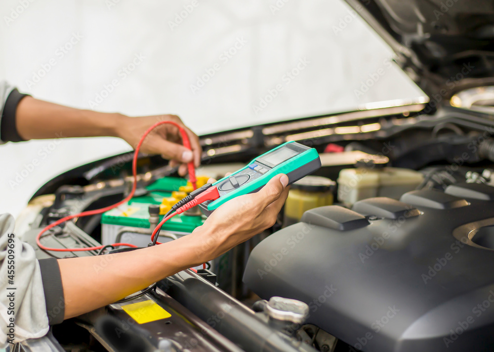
<question>How far does the dark sleeve cuff located at <53, 290> lie from the point of view of this shot? I need it in centimeters.</question>
<answer>80.1cm</answer>
<question>Give the true size of the dark sleeve cuff located at <53, 290> along its longest axis. I need it in centimeters.</question>
<answer>9.5cm</answer>
